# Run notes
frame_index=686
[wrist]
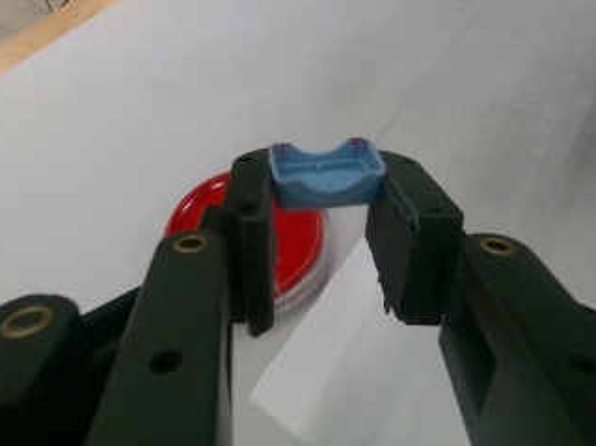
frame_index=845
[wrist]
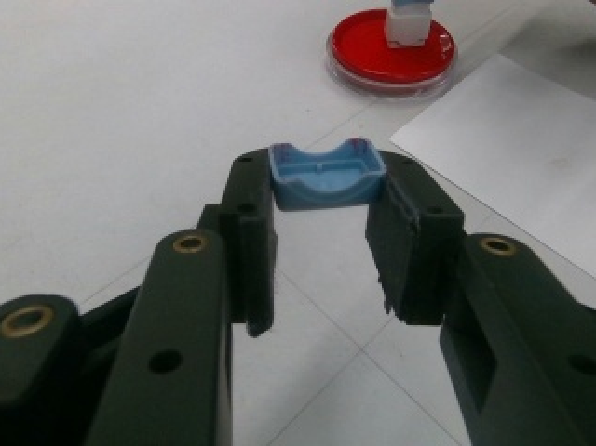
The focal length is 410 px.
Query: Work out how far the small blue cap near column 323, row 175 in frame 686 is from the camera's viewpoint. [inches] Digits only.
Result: 3.3
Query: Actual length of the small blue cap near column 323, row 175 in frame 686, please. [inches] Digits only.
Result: 0.9
